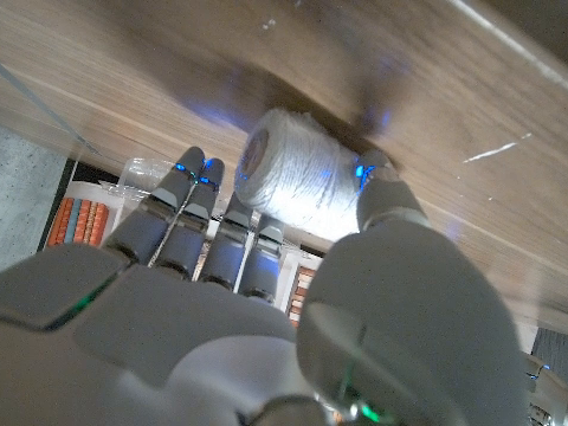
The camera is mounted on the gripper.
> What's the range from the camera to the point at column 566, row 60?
The range from the camera to the point at column 566, row 60 is 3.3 inches.
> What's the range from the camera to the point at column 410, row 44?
The range from the camera to the point at column 410, row 44 is 3.6 inches.
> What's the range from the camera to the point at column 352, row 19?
The range from the camera to the point at column 352, row 19 is 3.5 inches.
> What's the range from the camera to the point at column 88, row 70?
The range from the camera to the point at column 88, row 70 is 6.6 inches.
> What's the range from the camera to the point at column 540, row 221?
The range from the camera to the point at column 540, row 221 is 7.3 inches.
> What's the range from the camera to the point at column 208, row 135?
The range from the camera to the point at column 208, row 135 is 8.4 inches.
